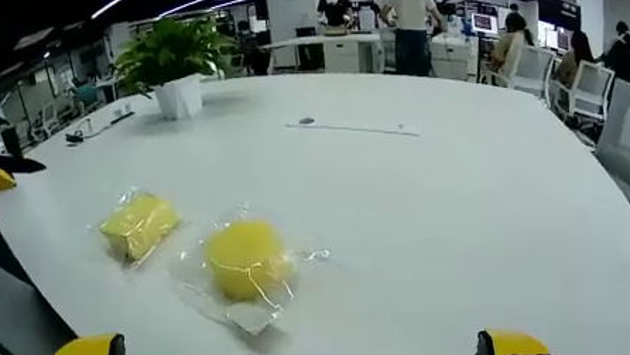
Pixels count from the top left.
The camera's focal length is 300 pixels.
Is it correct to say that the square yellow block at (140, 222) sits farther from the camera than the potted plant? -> No.
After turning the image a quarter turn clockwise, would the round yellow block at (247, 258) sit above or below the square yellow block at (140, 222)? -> Below.
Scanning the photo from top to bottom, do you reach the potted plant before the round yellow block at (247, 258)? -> Yes.
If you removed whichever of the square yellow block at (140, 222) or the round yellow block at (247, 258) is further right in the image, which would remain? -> The square yellow block.
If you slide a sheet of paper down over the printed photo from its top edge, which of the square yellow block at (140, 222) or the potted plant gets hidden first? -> The potted plant.
